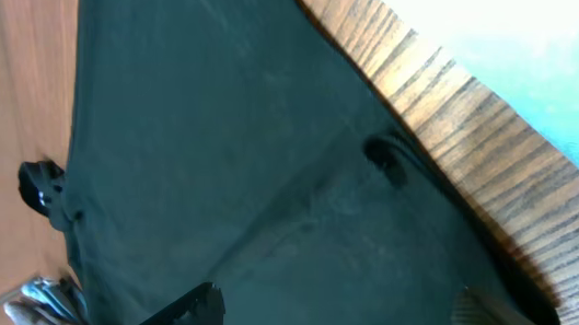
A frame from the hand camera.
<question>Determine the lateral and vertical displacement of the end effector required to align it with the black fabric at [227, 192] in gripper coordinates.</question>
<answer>74 mm left; 39 mm down</answer>
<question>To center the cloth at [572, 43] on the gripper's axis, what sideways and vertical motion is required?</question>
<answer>57 mm right; 64 mm up</answer>
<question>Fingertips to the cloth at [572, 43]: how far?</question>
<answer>88 mm</answer>
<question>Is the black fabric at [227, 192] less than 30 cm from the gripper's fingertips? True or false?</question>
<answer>true</answer>
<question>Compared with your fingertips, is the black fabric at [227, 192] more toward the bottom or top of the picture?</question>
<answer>top</answer>
